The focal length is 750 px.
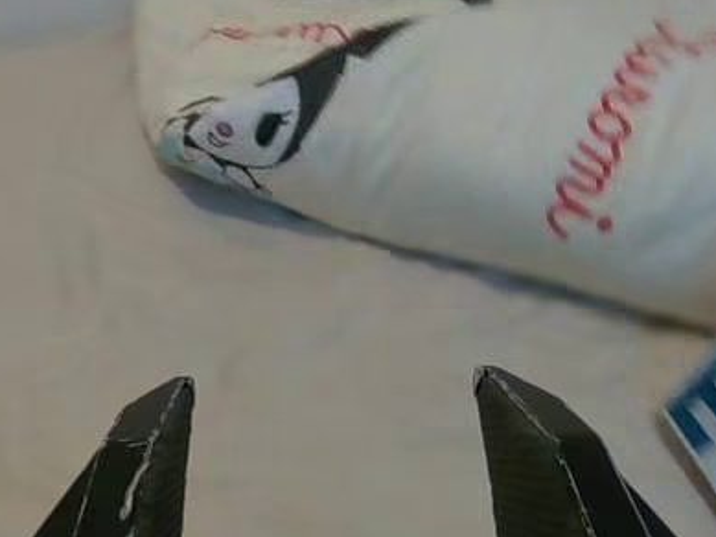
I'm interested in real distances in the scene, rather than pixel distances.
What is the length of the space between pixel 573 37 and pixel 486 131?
7.6cm

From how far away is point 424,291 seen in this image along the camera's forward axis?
0.420m

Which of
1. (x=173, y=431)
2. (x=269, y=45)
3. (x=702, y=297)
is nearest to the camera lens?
(x=173, y=431)

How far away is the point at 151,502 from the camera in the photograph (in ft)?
0.263

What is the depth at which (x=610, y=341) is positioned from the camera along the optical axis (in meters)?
0.381

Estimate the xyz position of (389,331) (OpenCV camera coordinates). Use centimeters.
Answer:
(1.6, 3.3, 39.5)

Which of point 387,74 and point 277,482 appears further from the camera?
point 387,74

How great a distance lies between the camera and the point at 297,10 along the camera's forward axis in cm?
63.9

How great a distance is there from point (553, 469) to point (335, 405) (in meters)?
0.271

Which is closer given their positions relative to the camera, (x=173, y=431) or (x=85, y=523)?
(x=85, y=523)

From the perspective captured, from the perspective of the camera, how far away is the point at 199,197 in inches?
20.02

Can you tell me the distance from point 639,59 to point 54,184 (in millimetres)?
390

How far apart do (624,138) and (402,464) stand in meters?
0.189

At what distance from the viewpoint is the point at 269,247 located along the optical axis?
0.460 metres

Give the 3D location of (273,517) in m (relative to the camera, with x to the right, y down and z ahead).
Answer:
(-0.035, 0.101, 0.302)

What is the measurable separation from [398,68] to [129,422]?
13.86 inches

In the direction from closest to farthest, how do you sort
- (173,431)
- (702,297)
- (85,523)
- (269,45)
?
(85,523)
(173,431)
(702,297)
(269,45)

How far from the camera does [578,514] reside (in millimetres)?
80

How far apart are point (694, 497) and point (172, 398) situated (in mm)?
261

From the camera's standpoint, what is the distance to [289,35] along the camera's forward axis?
0.594 m

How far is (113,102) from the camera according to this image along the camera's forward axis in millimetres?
649

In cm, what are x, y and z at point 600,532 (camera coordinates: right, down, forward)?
(2.4, 2.7, 7.8)

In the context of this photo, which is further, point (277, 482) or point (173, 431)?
point (277, 482)
